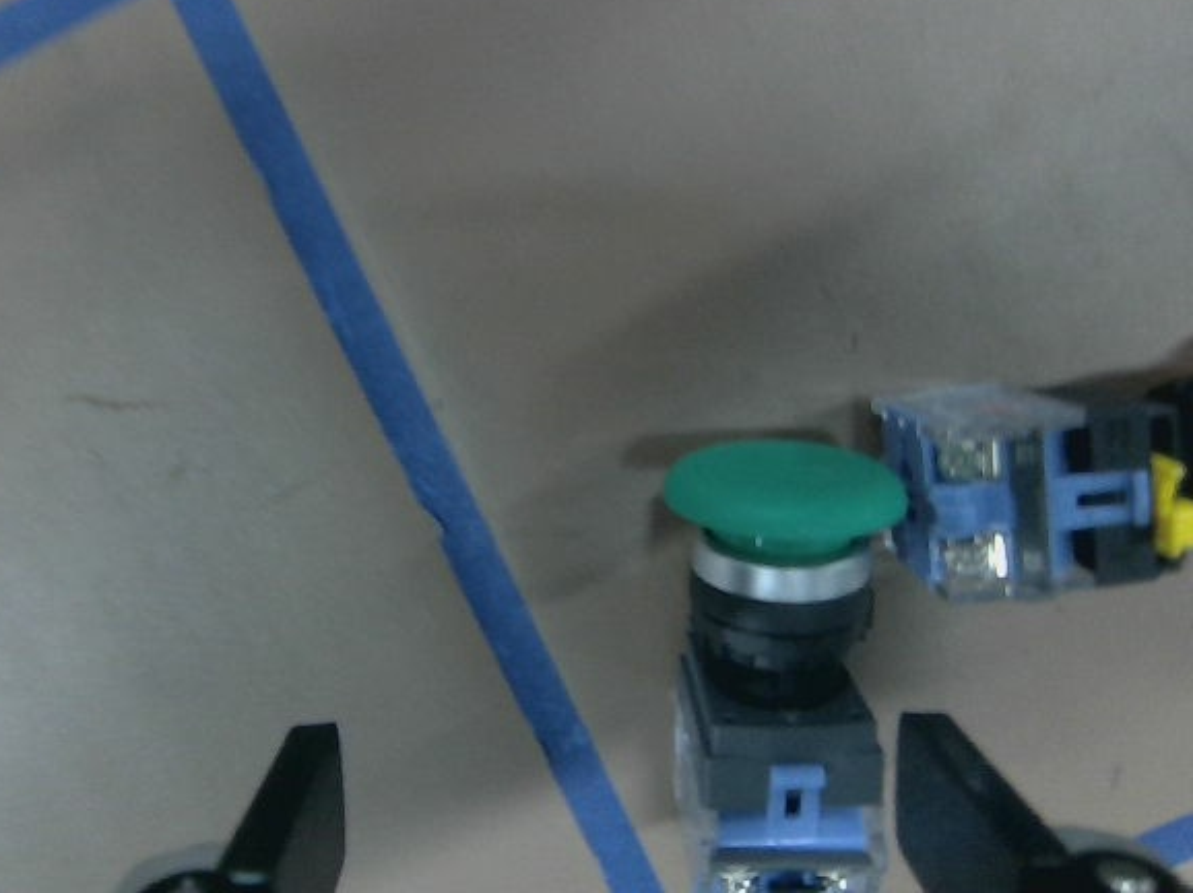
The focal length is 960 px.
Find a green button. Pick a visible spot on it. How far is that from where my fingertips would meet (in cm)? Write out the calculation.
Where the fingertips would meet: at (612, 744), depth ≈ 16.0 cm
Green button: at (772, 500), depth ≈ 14.8 cm
Ahead = object depth − fingertip depth = 14.8 − 16.0 = -1.2 cm
Right of the fingertips ≈ 2.4 cm
Down from the fingertips ≈ -4.2 cm
Distance = √(ahead² + right² + down²) = √((-1.2)² + 2.4² + (-4.2)²) = 5.0 cm
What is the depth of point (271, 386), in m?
0.181
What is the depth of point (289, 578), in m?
0.186
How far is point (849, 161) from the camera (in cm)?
17.5
